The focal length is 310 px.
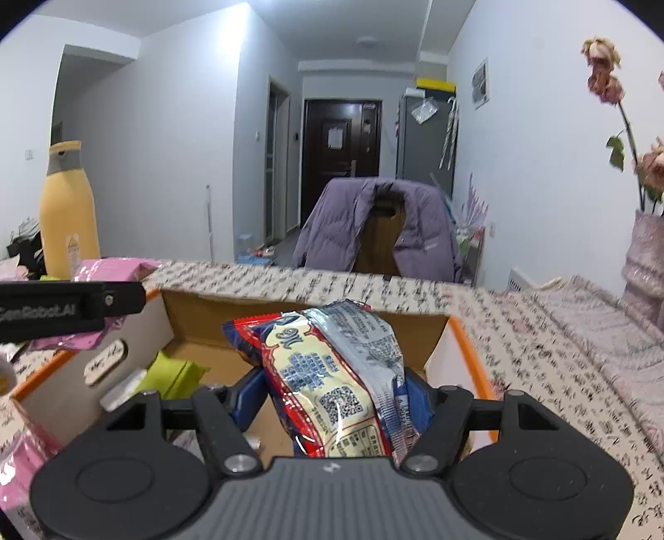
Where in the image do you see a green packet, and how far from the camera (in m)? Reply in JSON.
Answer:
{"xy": [174, 376], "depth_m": 0.231}

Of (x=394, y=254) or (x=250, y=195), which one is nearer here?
(x=394, y=254)

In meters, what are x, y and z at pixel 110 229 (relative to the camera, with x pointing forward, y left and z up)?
(2.782, 2.535, 0.798)

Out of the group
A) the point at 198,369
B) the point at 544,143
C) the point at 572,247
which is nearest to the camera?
the point at 198,369

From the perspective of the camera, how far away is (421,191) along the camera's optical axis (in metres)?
1.042

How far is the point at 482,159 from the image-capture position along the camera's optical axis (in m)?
1.806

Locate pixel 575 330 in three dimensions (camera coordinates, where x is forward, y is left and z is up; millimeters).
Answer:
(382, -390, -49)

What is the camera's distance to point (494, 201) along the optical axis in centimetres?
159.3

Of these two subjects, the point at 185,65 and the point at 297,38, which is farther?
the point at 297,38

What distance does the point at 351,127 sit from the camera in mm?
4127

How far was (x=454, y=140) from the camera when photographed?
2.492 meters

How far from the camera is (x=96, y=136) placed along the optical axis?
237.5cm

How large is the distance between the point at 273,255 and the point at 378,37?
2.929 m

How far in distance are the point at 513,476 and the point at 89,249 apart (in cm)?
71.3

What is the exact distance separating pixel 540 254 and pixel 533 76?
851 mm

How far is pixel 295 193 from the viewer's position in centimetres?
448.3

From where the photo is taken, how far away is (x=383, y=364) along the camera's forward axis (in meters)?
0.124

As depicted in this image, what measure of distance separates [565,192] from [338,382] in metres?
1.190
